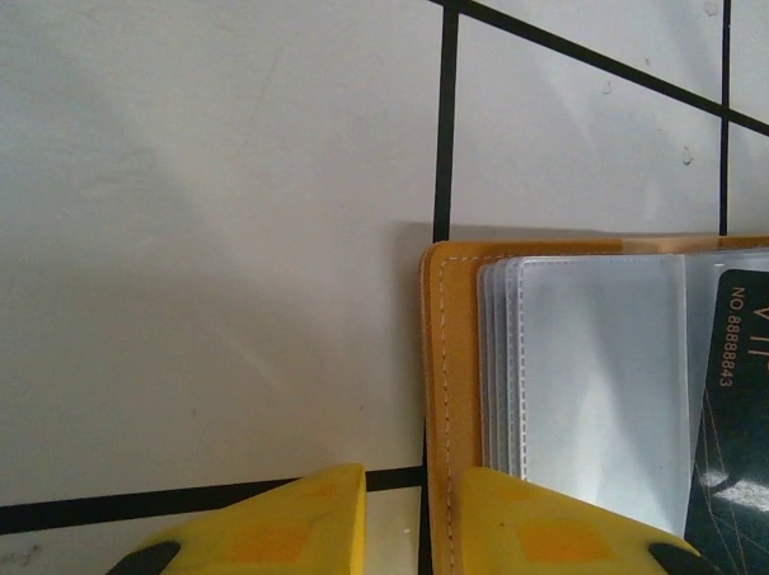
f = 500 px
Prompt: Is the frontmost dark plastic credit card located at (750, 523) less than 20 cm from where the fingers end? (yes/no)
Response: Yes

